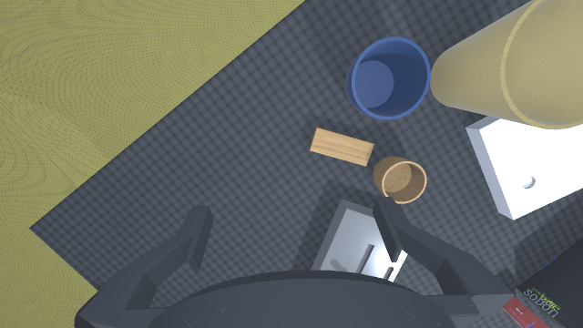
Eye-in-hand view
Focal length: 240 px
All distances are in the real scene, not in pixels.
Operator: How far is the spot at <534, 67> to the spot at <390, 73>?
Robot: 0.118m.
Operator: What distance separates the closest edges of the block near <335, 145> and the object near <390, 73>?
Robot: 0.028m.
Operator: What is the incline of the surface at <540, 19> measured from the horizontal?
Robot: 83°.
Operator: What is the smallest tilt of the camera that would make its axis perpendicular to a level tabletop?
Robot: 14°.
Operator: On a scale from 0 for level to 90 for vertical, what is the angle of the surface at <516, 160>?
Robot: 0°.
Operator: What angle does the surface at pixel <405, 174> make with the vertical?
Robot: 89°.
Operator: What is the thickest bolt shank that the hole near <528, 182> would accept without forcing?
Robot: 0.015m.
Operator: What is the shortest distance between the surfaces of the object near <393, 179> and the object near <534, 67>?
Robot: 0.065m.
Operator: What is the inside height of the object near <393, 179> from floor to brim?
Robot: 0.026m.
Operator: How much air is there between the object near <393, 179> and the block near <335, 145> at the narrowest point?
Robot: 0.014m.
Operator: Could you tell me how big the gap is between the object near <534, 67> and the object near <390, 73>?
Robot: 0.023m.
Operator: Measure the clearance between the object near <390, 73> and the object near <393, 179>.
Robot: 0.048m.
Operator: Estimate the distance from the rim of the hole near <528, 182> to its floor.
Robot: 0.004m.
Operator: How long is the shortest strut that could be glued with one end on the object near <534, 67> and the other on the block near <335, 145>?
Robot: 0.080m.
